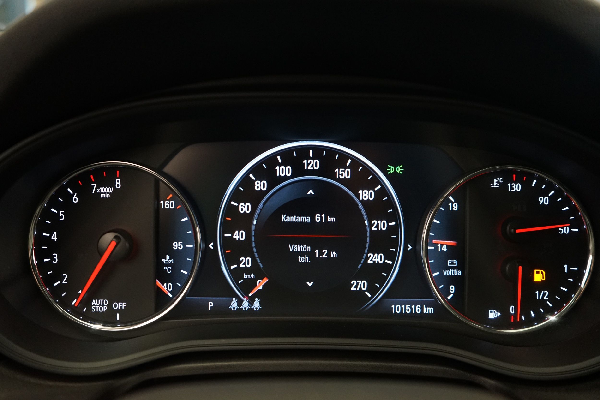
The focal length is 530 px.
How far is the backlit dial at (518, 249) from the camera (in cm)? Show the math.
Opposite edges: (421, 249), (594, 249)
Actual span ≈ 9.9 cm
Apparent span = 594 − 421 = 173 px
Depth = focal length × actual span ÷ apparent span = 530 × 9.9 ÷ 173 = 30.3 cm
